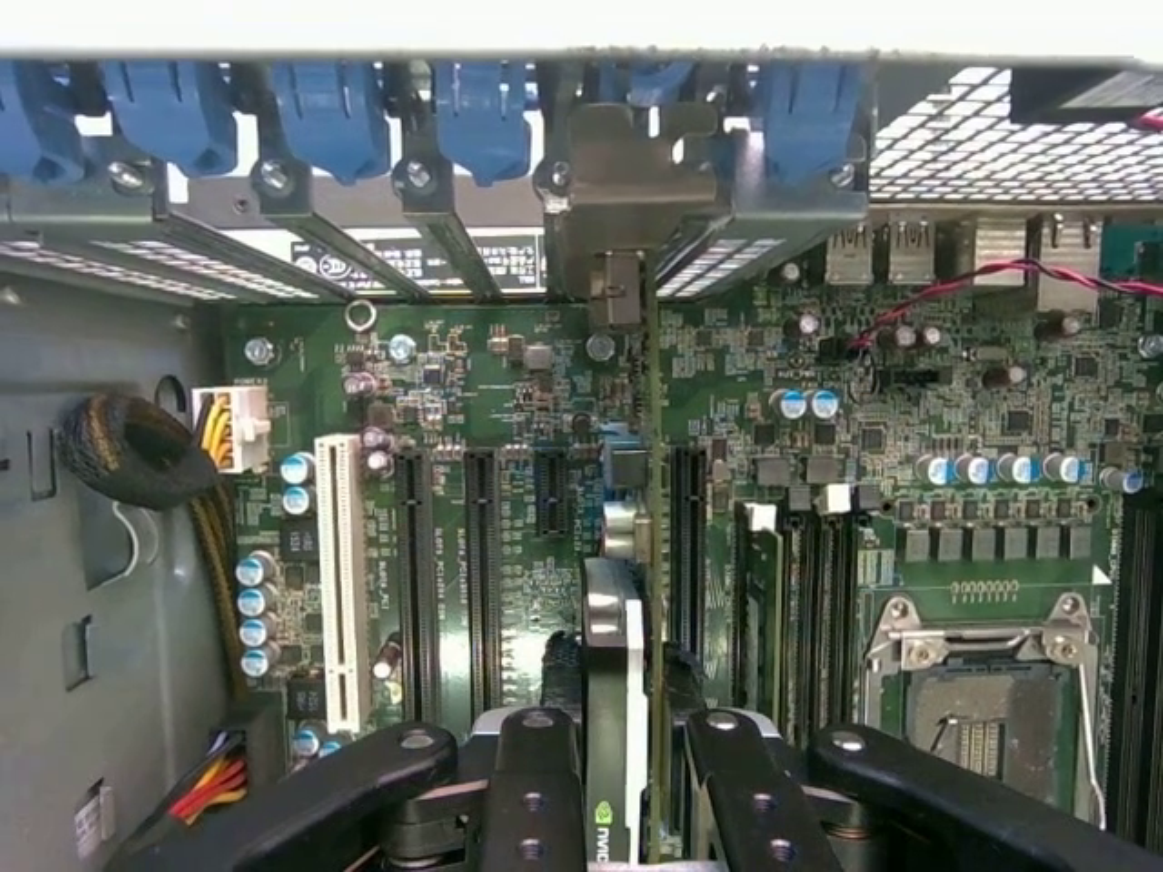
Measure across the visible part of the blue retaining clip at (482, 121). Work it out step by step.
Physical size: about 1.1 cm
Edge pixels: (436, 125), (523, 119)
Size in the image = sqrt((523 - 436)^2 + (125 - 119)^2) = 87 px
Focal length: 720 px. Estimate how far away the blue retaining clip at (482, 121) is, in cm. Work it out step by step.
Distance from the camera = focal length * physical size / size in the image = 720 * 1.1 / 87 = 9.1 cm
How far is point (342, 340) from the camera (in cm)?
21.0
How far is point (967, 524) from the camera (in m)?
0.22
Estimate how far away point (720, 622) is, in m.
0.22
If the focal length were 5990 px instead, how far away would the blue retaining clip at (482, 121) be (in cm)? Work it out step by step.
Distance from the camera = focal length * physical size / size in the image = 5990 * 1.1 / 87 = 75.7 cm
